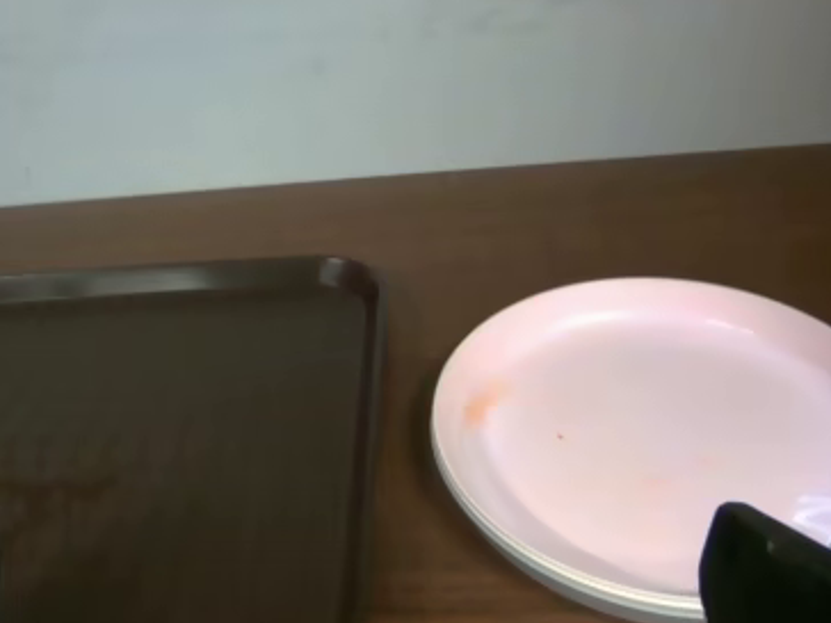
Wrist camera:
The gripper's remaining advance to be level with the tray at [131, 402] is 257 mm.
The horizontal offset in the image from the tool tip to the tray is 116 mm to the left.
